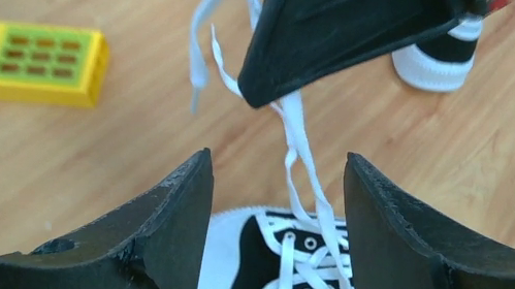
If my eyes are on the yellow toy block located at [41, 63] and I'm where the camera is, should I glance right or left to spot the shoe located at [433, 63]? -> right
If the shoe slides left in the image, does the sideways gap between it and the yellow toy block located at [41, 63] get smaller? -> yes
